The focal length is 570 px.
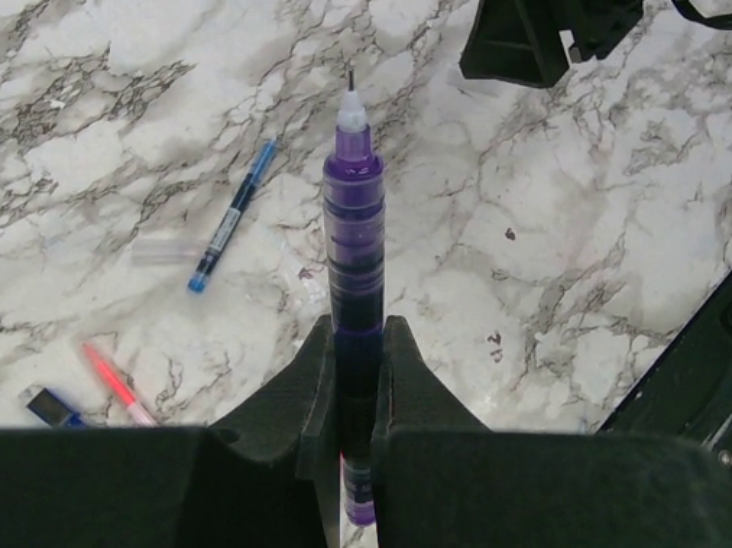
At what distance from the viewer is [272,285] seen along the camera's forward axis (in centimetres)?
36.9

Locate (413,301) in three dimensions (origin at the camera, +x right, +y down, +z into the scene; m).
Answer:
(0.032, 0.018, 0.383)

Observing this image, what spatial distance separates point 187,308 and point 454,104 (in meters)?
0.248

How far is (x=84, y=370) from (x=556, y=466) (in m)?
0.351

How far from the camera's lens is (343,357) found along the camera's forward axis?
111 mm

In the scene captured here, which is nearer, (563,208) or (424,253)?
(424,253)

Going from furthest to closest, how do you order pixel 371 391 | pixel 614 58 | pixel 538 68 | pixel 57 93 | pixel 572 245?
pixel 614 58
pixel 572 245
pixel 57 93
pixel 538 68
pixel 371 391

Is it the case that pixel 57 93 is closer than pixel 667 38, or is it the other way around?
pixel 57 93

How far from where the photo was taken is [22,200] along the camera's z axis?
354 millimetres

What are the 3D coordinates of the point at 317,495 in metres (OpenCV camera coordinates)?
(-0.006, 0.028, 0.072)

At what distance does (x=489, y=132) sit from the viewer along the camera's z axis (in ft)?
1.421

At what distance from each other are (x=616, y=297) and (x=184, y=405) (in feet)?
1.014

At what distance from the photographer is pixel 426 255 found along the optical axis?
39.5 cm

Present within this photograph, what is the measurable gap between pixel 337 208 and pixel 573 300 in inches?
14.05

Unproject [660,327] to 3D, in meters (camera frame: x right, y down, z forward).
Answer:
(0.221, 0.040, 0.415)

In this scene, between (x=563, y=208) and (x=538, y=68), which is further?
(x=563, y=208)

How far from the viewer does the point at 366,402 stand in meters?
0.114

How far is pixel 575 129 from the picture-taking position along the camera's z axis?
0.450m

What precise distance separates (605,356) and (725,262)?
0.144 metres

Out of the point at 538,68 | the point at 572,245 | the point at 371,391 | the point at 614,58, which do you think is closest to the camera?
the point at 371,391

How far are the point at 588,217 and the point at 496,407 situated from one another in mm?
166

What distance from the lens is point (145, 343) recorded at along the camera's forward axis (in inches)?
13.56

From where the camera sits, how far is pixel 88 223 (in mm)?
358
